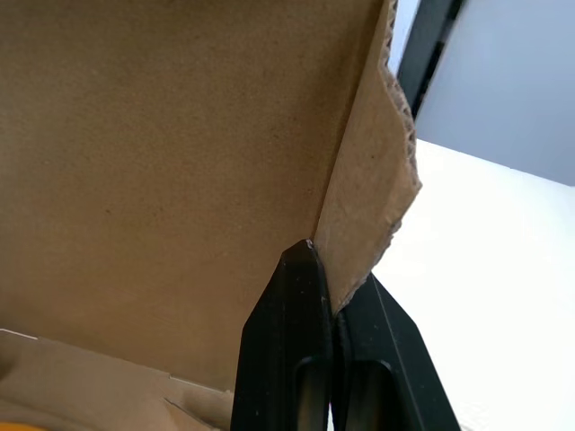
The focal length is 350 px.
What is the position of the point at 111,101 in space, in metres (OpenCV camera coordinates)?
(-0.047, -0.031, 0.092)

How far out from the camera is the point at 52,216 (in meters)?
0.126

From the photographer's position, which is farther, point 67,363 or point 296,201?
point 67,363

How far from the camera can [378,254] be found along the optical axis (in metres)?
0.060

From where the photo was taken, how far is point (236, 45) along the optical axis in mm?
80

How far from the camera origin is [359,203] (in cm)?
6.6

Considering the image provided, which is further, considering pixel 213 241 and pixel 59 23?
pixel 213 241

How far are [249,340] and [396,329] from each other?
0.027 metres

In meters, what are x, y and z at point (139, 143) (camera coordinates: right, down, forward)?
(-0.042, -0.021, 0.099)

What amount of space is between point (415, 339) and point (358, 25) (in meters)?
0.064

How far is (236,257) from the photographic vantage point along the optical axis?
12.2 centimetres

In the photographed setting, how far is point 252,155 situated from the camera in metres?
0.097

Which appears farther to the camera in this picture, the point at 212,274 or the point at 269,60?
the point at 212,274

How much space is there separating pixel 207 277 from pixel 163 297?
31 millimetres

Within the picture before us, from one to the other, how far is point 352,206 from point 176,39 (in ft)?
0.181

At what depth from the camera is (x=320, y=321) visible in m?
0.063

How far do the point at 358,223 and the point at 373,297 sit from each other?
0.053ft

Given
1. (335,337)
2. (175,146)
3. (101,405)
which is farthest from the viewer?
(101,405)

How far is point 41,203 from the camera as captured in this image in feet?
0.401

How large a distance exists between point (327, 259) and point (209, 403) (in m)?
0.166

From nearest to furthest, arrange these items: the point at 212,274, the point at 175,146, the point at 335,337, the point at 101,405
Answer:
the point at 335,337 < the point at 175,146 < the point at 212,274 < the point at 101,405

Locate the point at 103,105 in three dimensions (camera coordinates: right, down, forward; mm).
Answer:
(-49, -30, 94)

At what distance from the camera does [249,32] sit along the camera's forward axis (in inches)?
3.06
